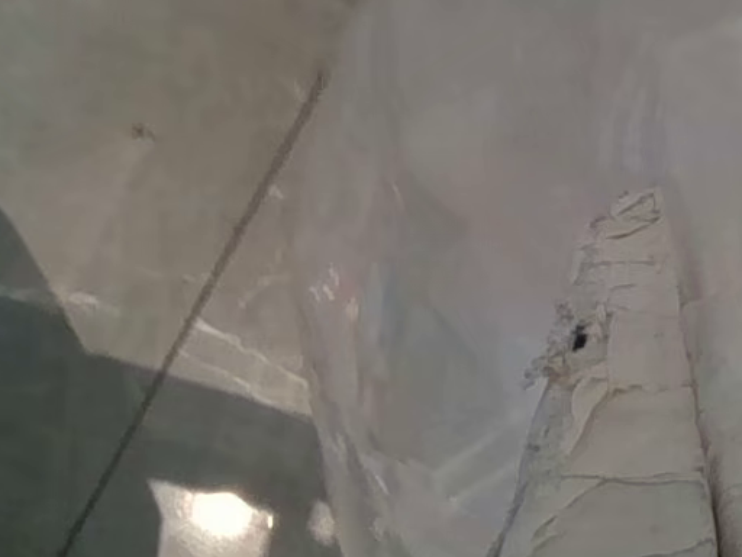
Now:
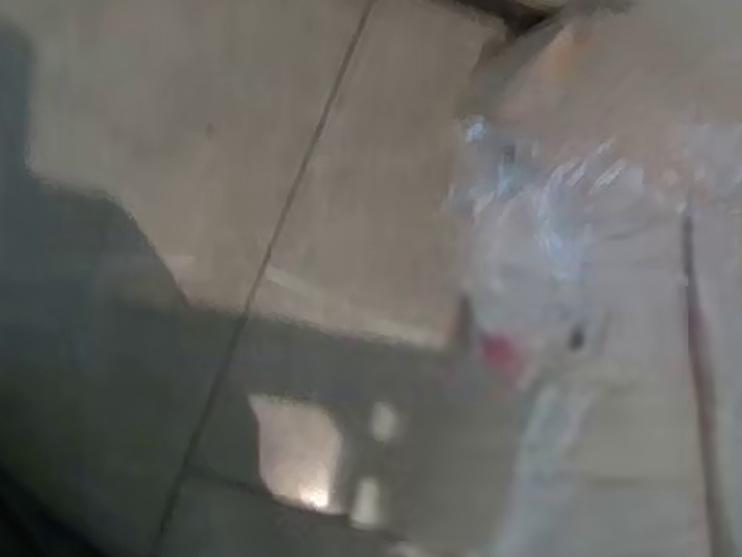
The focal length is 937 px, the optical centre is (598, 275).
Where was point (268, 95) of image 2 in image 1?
[224, 92]
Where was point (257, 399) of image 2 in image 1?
[162, 486]
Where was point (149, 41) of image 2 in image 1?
[71, 1]
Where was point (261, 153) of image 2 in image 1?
[205, 167]
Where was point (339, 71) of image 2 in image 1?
[322, 74]
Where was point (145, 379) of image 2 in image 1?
[14, 446]
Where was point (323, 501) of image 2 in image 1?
out of view
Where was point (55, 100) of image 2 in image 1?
out of view
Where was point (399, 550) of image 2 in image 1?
out of view
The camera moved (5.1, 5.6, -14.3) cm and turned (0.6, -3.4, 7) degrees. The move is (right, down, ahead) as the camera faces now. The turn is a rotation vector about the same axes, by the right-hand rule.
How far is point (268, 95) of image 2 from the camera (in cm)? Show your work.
Match in image 1: (224, 92)
Lens distortion: small
Corrected for the turn = (224, 92) rotated by (-0.6, 3.4, -7) degrees = (269, 149)
Parallax in y = 149 − 95 = 54 px
Pixels from centre = 149 − 275 = -126 px
Depth = (focal length × move down − pixels from centre × move ahead) ÷ parallax = (937 × 5.6 − (-126) × (-14.3)) ÷ 54 = (5247.2 − 1801.8) ÷ 54 = 3445.4 ÷ 54 = 63.8 cm
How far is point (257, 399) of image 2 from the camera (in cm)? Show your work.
Match in image 1: (162, 486)
Lens distortion: small
Corrected for the turn = (162, 486) rotated by (-0.6, 3.4, -7) degrees = (255, 538)
Parallax in y = 538 − 399 = 139 px
Pixels from centre = 538 − 275 = 263 px
Depth = (focal length × move down − pixels from centre × move ahead) ÷ parallax = (937 × 5.6 − 263 × (-14.3)) ÷ 139 = (5247.2 − (-3760.9)) ÷ 139 = 9008.1 ÷ 139 = 64.8 cm
